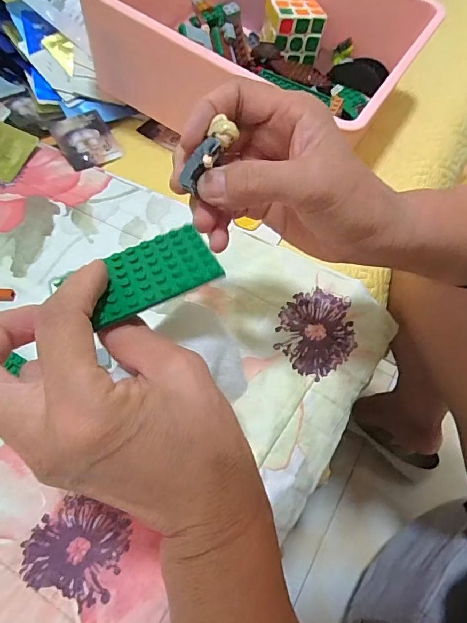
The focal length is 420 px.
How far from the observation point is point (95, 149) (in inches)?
18.41

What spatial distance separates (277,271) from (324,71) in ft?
0.830

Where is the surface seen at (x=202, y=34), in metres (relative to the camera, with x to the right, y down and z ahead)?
(-0.033, -0.285, 0.451)

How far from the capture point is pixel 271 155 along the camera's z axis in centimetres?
25.6

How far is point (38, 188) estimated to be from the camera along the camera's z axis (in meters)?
0.441

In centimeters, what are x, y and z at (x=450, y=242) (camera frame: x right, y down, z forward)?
(12.9, -4.0, 25.7)

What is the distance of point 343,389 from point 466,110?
16.59 inches

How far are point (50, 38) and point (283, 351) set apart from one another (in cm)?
42.9

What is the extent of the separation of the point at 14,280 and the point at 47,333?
274mm

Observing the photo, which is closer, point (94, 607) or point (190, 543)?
point (190, 543)

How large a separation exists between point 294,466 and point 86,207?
0.315 m

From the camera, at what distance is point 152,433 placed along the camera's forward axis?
15.5 centimetres

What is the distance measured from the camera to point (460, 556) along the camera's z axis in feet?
1.518

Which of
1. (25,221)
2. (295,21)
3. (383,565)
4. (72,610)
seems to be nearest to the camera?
(72,610)

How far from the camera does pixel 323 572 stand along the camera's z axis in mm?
642

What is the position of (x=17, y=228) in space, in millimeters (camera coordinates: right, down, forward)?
(-212, -81, 416)

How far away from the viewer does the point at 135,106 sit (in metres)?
0.475

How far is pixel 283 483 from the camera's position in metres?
0.311

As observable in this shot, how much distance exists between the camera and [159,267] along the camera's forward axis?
0.205 m

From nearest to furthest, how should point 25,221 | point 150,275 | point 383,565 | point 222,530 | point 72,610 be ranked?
point 222,530
point 150,275
point 72,610
point 25,221
point 383,565

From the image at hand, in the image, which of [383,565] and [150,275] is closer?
[150,275]

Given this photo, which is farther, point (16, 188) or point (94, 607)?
point (16, 188)

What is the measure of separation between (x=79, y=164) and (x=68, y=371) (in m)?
0.372
